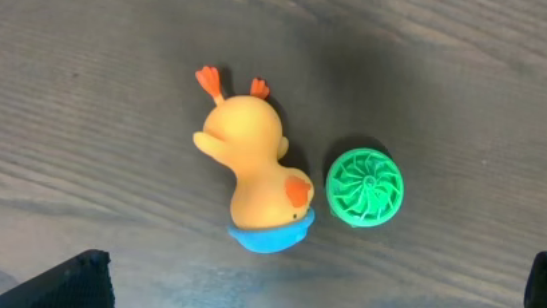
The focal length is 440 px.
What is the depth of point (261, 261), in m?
0.29
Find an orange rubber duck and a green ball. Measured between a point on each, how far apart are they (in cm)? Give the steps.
Orange rubber duck: at (240, 139), depth ~ 26.8 cm
Green ball: at (365, 185), depth ~ 28.1 cm
Difference in the image plane ~ 8.4 cm
Depth difference = 28.1 - 26.8 = 1.3 cm
Distance = sqrt(difference in the image plane**2 + depth difference**2) = sqrt(8.4**2 + 1.3**2) = 8.5 cm
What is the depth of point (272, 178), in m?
0.26
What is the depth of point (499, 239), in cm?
31.0
